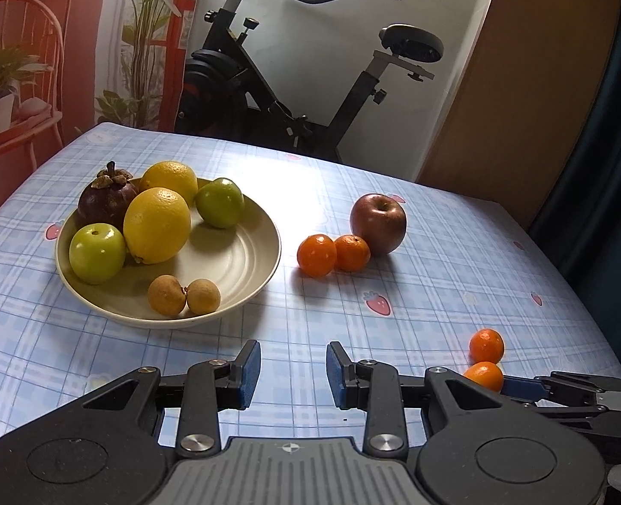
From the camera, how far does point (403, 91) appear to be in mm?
1151

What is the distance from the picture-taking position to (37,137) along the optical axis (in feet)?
1.781

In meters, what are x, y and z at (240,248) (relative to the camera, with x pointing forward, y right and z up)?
(0.288, -0.064, 0.004)

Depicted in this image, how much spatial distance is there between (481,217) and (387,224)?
1.187 ft

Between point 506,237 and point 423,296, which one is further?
point 506,237

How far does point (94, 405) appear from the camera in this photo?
64 mm

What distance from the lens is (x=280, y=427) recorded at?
0.586 ft

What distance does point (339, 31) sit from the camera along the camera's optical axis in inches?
42.63

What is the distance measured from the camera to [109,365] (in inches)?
6.78

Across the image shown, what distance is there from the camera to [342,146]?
1.364 meters

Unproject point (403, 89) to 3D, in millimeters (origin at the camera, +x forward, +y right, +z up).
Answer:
(1147, 383, 665)

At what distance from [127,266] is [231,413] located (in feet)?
0.474

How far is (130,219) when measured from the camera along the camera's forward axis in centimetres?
21.0

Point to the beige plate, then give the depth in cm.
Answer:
[254,256], 28.3 cm

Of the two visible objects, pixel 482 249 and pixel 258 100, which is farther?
pixel 258 100

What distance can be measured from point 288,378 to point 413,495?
174mm

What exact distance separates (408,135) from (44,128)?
1.288 meters

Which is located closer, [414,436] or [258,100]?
[414,436]
